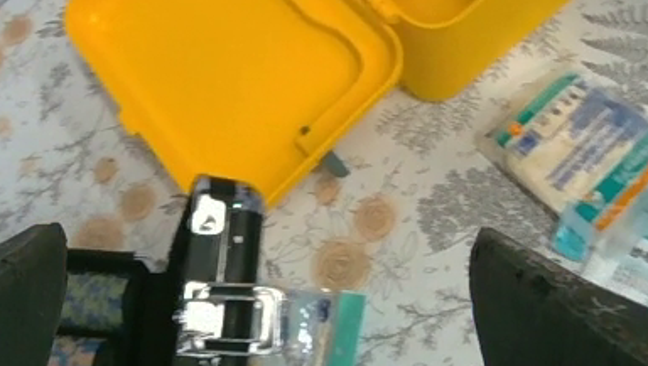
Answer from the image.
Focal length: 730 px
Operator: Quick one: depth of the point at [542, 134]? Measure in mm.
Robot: 494 mm
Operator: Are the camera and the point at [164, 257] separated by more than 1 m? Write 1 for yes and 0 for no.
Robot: 0
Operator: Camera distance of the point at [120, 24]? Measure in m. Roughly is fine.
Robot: 0.51 m
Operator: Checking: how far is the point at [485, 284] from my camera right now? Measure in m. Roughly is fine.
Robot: 0.14 m
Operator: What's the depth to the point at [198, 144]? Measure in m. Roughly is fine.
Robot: 0.47 m
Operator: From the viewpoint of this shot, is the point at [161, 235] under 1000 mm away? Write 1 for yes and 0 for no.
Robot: 1
